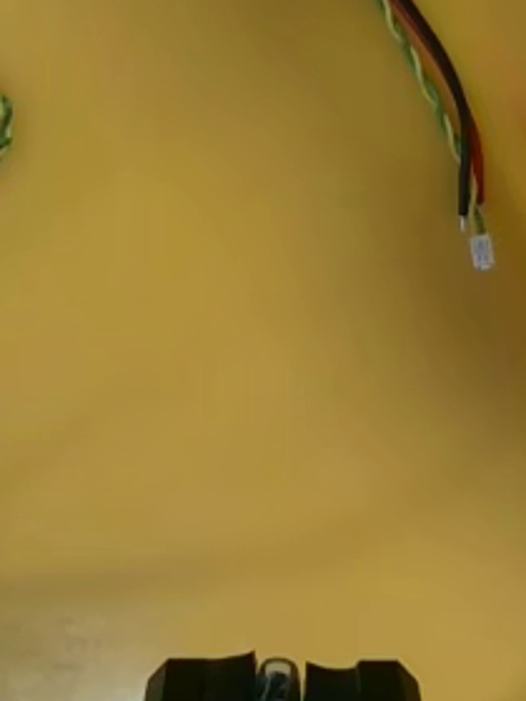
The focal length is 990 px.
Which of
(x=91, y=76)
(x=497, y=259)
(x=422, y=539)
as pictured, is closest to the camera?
(x=91, y=76)

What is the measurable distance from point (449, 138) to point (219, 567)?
0.319ft

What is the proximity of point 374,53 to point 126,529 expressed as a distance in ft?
0.340

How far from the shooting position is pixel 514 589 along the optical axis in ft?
0.729

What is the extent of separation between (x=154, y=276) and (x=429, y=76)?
0.063 metres

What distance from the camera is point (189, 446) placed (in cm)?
19.7

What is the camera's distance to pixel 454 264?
193 mm

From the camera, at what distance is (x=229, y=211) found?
0.181 meters

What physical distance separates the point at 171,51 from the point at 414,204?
5.4cm

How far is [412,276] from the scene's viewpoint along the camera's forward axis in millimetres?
192

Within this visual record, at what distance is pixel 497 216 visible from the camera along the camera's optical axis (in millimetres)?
190

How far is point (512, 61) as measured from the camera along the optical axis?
15.0 centimetres

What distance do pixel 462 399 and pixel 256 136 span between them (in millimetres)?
69

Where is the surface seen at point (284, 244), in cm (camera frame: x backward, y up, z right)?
(-18.5, 2.0, 0.4)

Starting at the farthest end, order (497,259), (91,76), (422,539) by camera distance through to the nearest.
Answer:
1. (422,539)
2. (497,259)
3. (91,76)

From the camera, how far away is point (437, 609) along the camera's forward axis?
221 millimetres

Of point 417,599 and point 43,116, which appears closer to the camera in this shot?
point 43,116

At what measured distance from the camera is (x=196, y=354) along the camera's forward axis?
7.50 inches

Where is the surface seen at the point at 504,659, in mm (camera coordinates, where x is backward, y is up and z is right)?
(-229, -68, 54)

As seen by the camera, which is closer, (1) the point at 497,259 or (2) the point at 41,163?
(2) the point at 41,163

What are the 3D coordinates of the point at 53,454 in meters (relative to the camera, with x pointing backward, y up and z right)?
(-0.193, -0.019, -0.040)

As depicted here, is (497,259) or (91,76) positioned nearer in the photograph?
(91,76)

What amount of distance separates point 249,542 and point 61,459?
42 millimetres
